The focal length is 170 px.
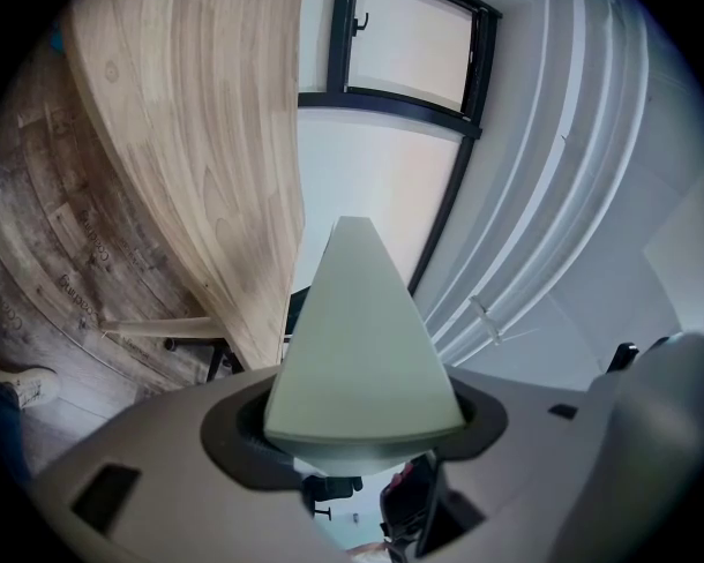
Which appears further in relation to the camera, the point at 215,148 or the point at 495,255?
the point at 495,255

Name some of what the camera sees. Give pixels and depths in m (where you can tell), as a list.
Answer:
- sheet [360,342]: 0.093 m
- table [216,136]

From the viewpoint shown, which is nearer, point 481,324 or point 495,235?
point 495,235

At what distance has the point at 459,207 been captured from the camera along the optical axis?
1.04m

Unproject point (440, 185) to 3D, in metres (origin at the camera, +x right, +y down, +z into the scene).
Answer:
(0.614, -0.673, 1.046)

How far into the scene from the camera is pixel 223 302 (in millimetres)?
185

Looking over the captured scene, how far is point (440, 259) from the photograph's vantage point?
1.33 metres

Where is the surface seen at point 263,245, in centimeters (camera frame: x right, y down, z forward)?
(-17.4, -7.1, 31.9)

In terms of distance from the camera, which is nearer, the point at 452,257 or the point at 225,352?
the point at 225,352

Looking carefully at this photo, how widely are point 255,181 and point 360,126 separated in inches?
34.72

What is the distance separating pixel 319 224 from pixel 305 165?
40.4 cm

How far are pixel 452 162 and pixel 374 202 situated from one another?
61.2 cm

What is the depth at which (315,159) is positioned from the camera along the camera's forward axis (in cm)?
88.0

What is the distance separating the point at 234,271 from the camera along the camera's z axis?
0.21 metres

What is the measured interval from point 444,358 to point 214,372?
1933mm

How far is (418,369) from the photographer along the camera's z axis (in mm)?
79

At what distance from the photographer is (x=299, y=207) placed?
0.68 meters

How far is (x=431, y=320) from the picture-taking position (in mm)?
1753
